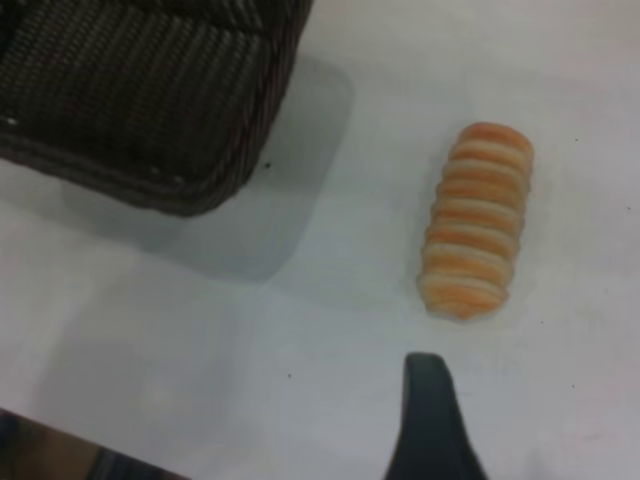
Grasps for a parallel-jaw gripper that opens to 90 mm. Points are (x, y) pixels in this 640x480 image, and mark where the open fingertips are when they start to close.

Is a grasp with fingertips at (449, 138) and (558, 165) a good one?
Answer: No

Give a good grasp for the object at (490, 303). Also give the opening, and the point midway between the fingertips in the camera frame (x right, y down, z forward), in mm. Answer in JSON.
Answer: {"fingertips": [[416, 213], [536, 236]], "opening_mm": 87, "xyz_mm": [118, -15, 452]}

